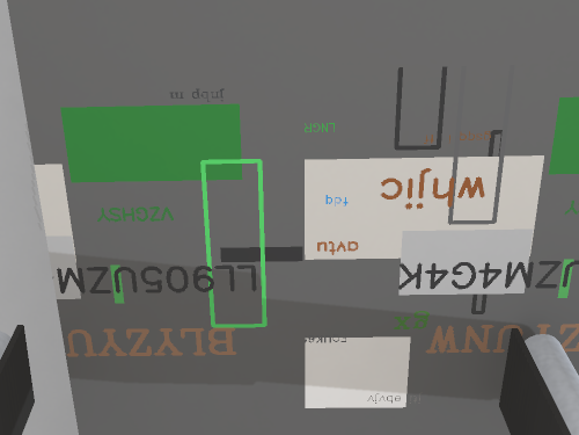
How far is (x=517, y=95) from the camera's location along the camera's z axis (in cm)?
9.1

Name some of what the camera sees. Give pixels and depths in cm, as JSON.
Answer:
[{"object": "book", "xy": [387, 182], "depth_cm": 9.6}]

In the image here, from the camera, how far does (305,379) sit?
0.358ft

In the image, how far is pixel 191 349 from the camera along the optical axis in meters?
0.107

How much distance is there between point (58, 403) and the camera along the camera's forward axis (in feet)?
0.496

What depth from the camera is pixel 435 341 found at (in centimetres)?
10.6

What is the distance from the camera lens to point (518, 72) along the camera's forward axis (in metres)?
0.090

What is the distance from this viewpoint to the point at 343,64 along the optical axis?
89mm

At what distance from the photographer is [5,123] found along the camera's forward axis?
125 mm
